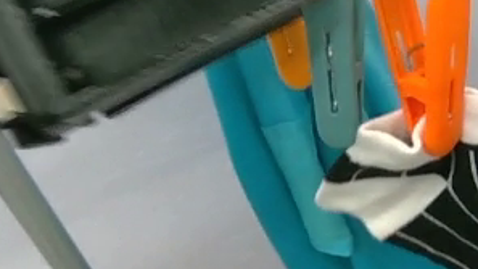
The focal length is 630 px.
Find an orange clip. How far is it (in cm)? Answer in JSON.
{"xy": [428, 63], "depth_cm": 20.0}
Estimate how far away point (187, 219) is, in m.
0.70
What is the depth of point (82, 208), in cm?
64.7
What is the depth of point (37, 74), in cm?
14.5
